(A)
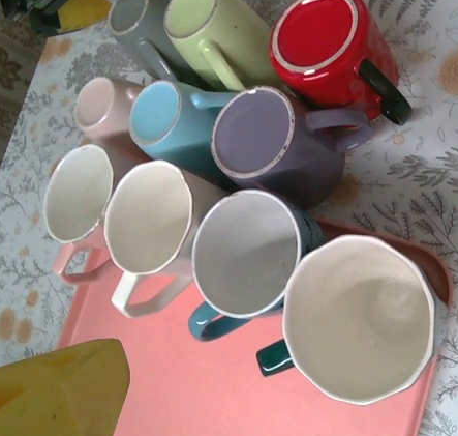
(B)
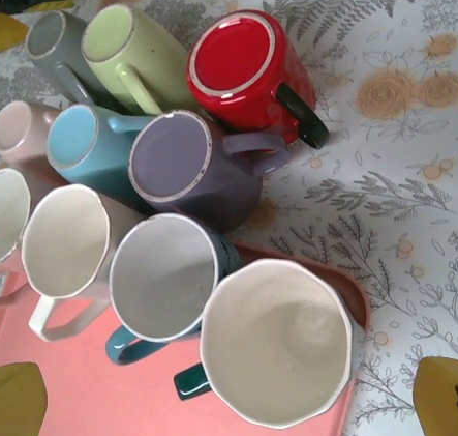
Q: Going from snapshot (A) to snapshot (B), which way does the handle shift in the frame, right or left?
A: left
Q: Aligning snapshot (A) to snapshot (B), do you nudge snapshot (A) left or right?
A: left
